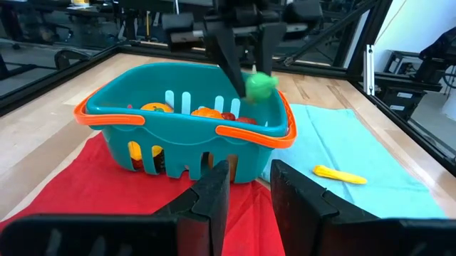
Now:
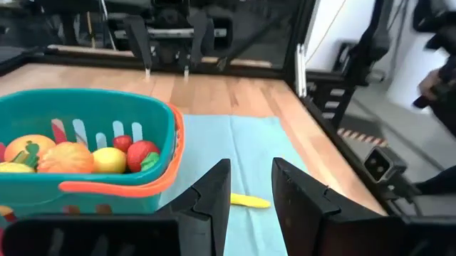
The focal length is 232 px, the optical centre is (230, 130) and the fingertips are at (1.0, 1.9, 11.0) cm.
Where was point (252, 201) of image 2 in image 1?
[348, 176]
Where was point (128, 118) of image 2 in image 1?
[229, 94]
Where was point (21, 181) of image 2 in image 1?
[182, 122]
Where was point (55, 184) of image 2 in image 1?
[212, 127]
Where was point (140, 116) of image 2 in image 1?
[239, 93]
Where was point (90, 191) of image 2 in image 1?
[237, 136]
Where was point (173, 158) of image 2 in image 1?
[290, 124]
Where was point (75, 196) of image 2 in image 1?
[220, 142]
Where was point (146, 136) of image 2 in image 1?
[242, 113]
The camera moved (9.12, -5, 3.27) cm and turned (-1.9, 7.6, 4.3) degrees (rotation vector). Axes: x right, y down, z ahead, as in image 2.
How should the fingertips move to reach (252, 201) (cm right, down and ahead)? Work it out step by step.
In image 1: (348, 176)
Lens distortion: small
Without the rotation = (348, 176) rotated by (1.9, -7.6, -4.3) degrees = (314, 158)
Parallax in x = 314 - 252 = 62 px
Pixels from centre = 314 - 230 = 84 px
Depth = (focal length · move right - pixels from centre · move ahead) / parallax = (232 · 9.12 - 84 · 3.27) / 62 = (2115.84 - 274.68) / 62 = 1841.16 / 62 = 29.7 cm
Right of the camera = (x - centre x) · depth / focal length = (252 - 230) · 29.7 / 232 = 2.8 cm
Down from the camera = (y - centre y) · depth / focal length = (201 - 130) · 29.7 / 232 = 9.1 cm
Offset = (right, down, depth) - fingertips = (2.8, 9.1, 29.7) - (1.0, 1.9, 11.0) = (1.8, 7.2, 18.7) cm
If I closed now, would that point be between the fingertips? no
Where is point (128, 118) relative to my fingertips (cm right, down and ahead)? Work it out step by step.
In image 1: (229, 94)
Lens distortion: small
Without the rotation = (229, 94) rotated by (1.9, -7.6, -4.3) degrees = (195, 87)
Parallax in x = 195 - 128 = 67 px
Pixels from centre = 195 - 230 = -35 px
Depth = (focal length · move right - pixels from centre · move ahead) / parallax = (232 · 9.12 - (-35) · 3.27) / 67 = (2115.84 - (-114.45)) / 67 = 2230.29 / 67 = 33.3 cm
Right of the camera = (x - centre x) · depth / focal length = (128 - 230) · 33.3 / 232 = -14.6 cm
Down from the camera = (y - centre y) · depth / focal length = (118 - 130) · 33.3 / 232 = -1.7 cm
Offset = (right, down, depth) - fingertips = (-14.6, -1.7, 33.3) - (1.0, 1.9, 11.0) = (-15.6, -3.6, 22.3) cm
If I closed now, would that point be between the fingertips? no
